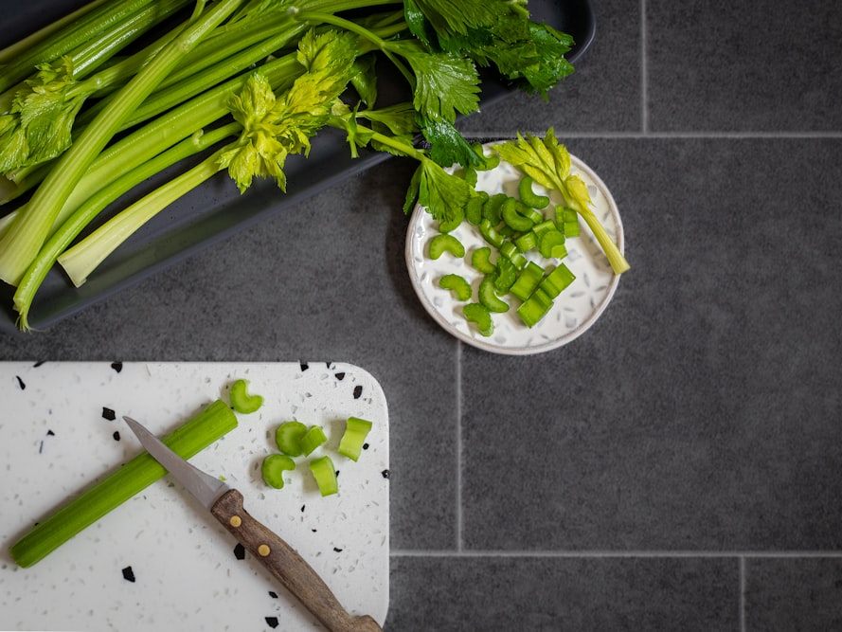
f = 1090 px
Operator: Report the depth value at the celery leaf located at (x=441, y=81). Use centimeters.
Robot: Approximately 60.4 cm
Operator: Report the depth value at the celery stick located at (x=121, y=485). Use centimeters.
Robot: Approximately 63.5 cm
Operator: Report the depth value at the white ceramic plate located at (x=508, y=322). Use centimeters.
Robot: Approximately 65.9 cm
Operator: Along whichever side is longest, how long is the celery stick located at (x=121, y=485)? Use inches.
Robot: Approximately 6.1 in
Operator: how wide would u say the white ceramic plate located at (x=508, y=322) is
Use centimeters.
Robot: Approximately 12.9 cm
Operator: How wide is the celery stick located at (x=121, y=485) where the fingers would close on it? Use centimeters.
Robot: Approximately 1.7 cm
